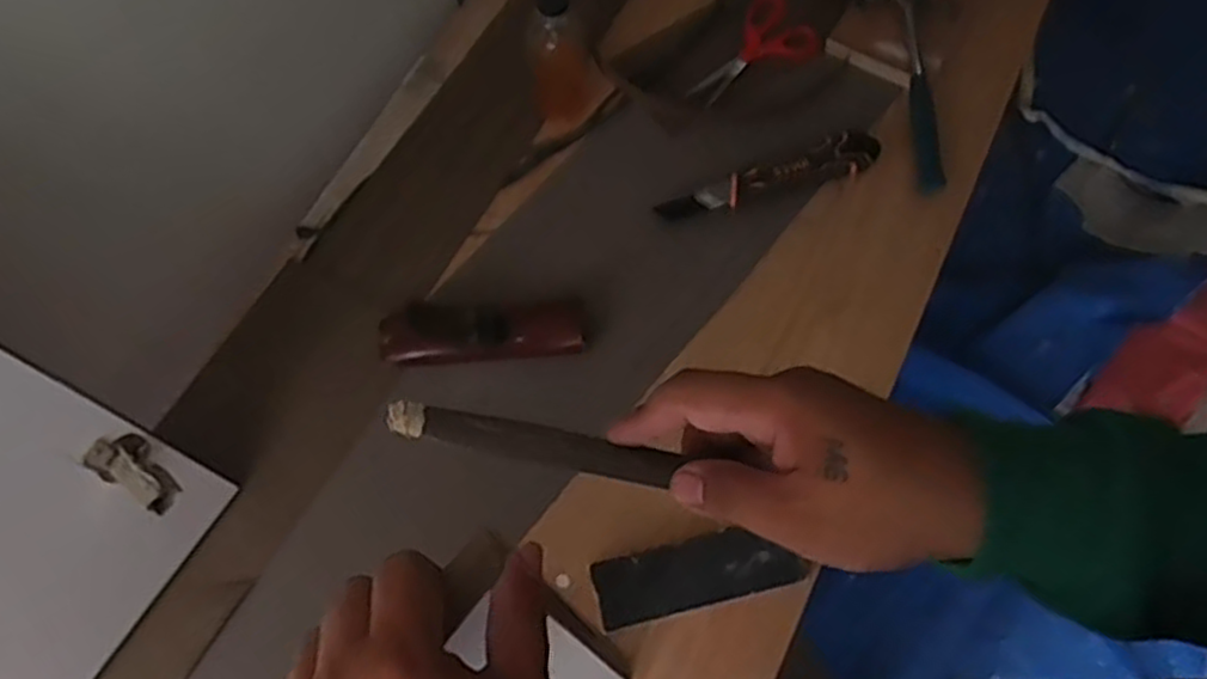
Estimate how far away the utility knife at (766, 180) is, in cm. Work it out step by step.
Opposite edges: (659, 217), (879, 142)
True size across the view ≈ 23.9 cm
Apparent size = √((879 − 659)² + (217 − 142)²) = 232 px
Focal length ≈ 840 px
Depth = focal length × true size ÷ apparent size = 840 × 23.9 ÷ 232 = 86.5 cm
